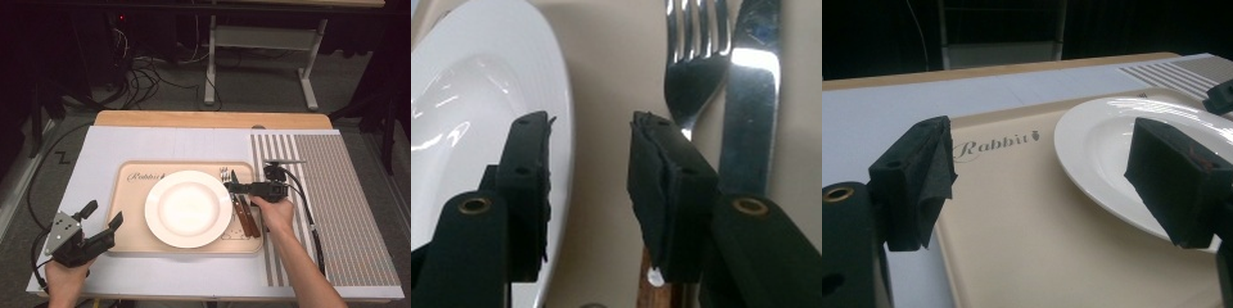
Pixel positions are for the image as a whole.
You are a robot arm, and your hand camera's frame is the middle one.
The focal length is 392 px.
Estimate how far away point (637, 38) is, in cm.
15.9
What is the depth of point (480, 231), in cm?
6.4
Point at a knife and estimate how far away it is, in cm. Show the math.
Position in the image: (752, 74)
Endpoints: (731, 64), (780, 68)
Size in pixels = √((780 − 731)² + (68 − 64)²) = 49 px
Real size ≈ 1.4 cm
Distance = focal length × real size / size in pixels = 392 × 1.4 / 49 = 11.2 cm
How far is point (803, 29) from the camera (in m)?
0.112
